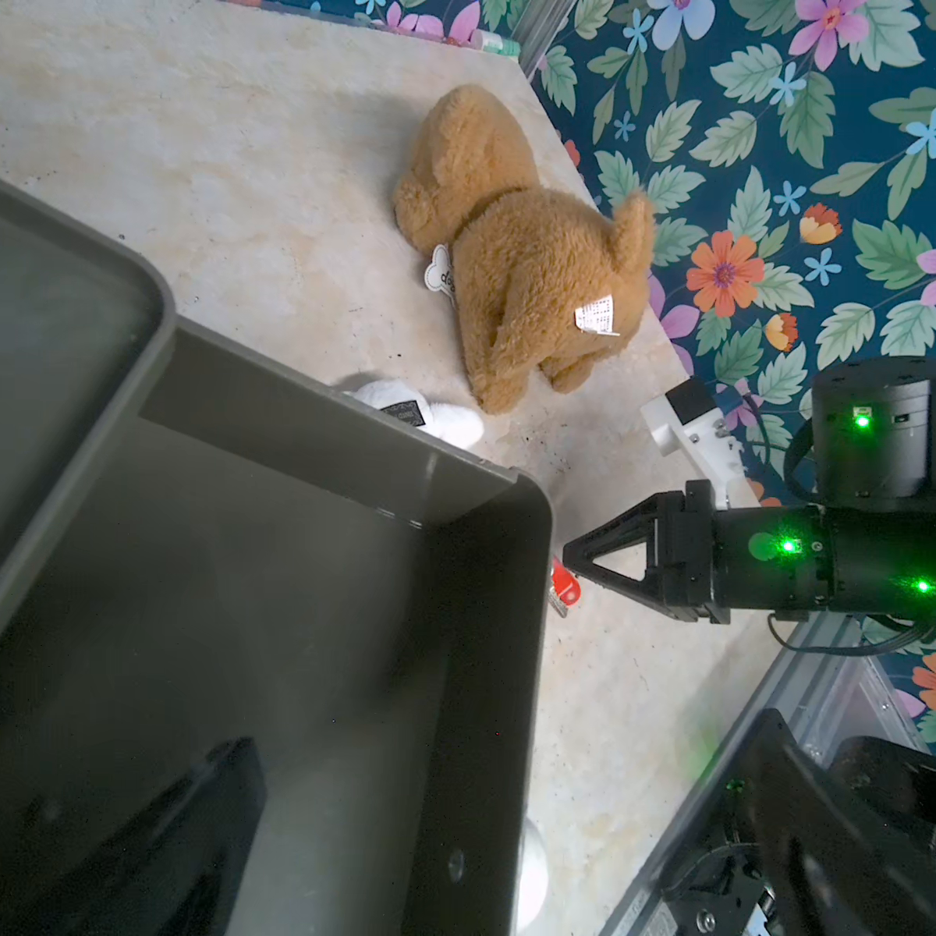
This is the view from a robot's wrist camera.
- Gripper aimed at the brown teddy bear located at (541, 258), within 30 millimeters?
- no
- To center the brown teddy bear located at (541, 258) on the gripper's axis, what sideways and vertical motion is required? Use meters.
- 0.02 meters right / 0.05 meters up
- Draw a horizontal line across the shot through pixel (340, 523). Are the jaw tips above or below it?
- below
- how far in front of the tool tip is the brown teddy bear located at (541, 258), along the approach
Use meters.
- 0.31 meters
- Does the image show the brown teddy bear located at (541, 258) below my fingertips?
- no
